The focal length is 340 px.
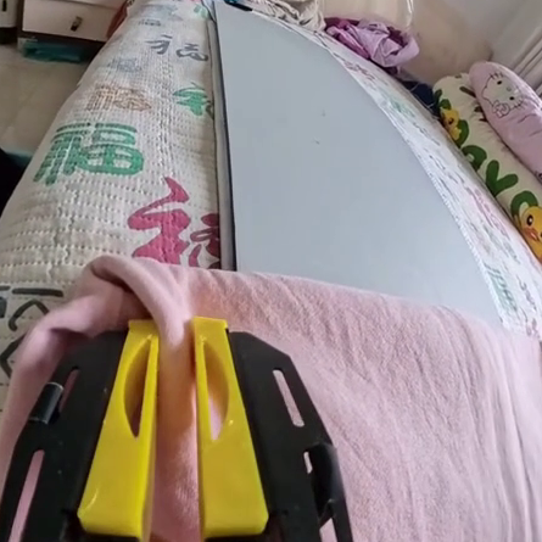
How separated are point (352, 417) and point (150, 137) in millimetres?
335

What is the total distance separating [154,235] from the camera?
259 mm

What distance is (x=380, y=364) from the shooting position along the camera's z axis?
0.782ft

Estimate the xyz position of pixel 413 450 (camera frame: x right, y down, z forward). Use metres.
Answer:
(0.105, 0.117, 0.210)

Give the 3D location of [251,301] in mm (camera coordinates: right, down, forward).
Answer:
(-12, 19, 210)

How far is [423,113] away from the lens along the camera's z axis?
59.76 inches

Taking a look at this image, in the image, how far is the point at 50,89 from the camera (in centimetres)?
111.8

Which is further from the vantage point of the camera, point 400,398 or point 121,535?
point 400,398

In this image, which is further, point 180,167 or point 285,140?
point 285,140

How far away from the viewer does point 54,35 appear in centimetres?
116.1

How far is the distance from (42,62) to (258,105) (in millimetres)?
1423

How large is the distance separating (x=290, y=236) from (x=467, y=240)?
52.6 cm

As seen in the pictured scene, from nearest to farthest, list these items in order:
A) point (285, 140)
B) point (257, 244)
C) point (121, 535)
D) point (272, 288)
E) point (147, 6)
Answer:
point (121, 535) < point (272, 288) < point (257, 244) < point (285, 140) < point (147, 6)

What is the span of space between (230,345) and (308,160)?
398 millimetres

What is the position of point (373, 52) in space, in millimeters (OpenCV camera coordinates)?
(639, -1225, 1741)

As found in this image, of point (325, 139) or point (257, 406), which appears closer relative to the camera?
point (257, 406)

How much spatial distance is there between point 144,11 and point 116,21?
0.653m

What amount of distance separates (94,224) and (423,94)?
7.049 ft

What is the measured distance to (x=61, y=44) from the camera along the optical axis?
1199 millimetres

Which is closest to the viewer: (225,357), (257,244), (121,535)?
(121,535)

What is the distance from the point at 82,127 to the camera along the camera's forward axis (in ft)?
1.041

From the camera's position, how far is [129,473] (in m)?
0.060

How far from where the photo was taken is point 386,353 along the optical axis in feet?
0.801
